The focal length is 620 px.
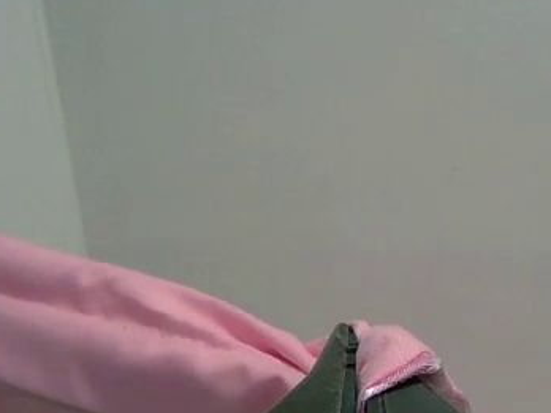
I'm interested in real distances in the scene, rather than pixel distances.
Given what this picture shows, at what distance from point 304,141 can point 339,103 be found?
0.07 metres

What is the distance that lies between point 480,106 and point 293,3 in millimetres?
271

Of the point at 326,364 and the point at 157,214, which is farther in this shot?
the point at 157,214

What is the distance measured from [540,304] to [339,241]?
271mm

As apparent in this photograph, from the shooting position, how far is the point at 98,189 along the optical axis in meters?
1.05

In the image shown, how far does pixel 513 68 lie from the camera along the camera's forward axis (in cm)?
67.6

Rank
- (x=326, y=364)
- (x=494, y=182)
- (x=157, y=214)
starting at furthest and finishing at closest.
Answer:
(x=157, y=214) → (x=494, y=182) → (x=326, y=364)

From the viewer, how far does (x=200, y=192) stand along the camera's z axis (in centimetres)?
93.7

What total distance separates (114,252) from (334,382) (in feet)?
3.29

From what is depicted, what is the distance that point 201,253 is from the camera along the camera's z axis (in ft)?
3.14

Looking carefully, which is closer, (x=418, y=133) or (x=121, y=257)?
(x=418, y=133)

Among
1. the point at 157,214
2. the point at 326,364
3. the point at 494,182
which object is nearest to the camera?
the point at 326,364

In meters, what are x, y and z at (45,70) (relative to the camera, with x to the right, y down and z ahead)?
(-0.359, -0.214, 1.058)

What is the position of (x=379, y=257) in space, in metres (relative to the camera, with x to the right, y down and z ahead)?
(0.136, 0.066, 0.803)

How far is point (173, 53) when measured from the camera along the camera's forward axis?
91.5cm

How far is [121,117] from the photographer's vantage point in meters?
1.00

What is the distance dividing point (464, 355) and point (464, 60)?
1.191ft

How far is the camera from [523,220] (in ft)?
2.30

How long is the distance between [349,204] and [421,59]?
20.7cm

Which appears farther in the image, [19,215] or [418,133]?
[19,215]

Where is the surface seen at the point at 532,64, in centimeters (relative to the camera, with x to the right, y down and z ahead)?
(28.5, -15.9, 66.6)

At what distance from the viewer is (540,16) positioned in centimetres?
65.3

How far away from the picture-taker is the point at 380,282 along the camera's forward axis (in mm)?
807
